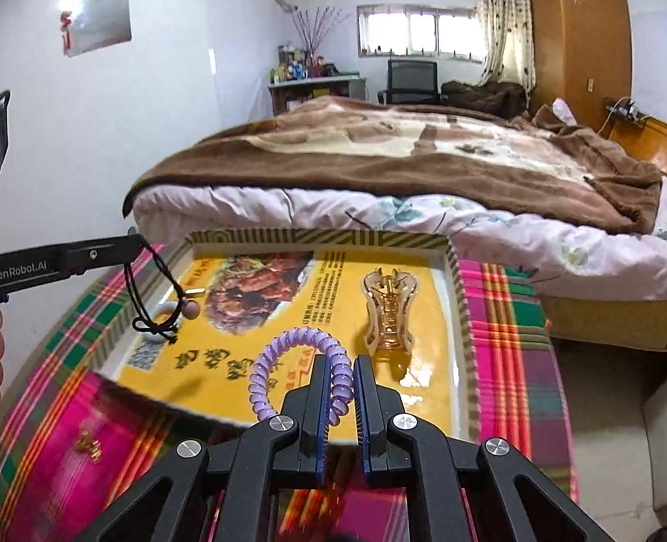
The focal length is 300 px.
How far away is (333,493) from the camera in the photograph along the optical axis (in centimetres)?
15.0

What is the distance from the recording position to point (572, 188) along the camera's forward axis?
650 millimetres

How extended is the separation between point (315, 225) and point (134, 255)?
0.435 meters

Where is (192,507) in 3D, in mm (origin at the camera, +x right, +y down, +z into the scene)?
(-30, 49, 43)

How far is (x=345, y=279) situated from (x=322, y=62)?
2744 mm

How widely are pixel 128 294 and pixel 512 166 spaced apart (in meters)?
0.968

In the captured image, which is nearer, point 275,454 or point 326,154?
point 275,454

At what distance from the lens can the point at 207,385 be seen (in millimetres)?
219

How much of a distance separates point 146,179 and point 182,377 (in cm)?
74.2

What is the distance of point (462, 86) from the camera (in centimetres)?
181.9

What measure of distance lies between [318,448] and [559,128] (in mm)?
1913

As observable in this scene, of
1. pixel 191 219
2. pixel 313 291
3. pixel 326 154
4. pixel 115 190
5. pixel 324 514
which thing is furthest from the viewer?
pixel 115 190

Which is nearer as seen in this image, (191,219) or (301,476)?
(301,476)

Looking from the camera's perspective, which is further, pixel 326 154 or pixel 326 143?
pixel 326 143

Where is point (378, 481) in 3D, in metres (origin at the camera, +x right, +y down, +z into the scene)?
(0.011, 0.052, 0.061)

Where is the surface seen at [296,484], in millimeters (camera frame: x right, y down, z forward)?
(-10, 54, 62)

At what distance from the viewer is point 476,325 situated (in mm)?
251

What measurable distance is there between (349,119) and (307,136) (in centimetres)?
33.4

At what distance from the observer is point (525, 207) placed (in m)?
0.553

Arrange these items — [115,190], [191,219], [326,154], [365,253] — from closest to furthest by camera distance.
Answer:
[365,253] < [191,219] < [326,154] < [115,190]

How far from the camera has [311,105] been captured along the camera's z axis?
1.540m

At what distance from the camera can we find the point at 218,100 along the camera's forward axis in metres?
1.717

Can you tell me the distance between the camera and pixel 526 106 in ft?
5.901
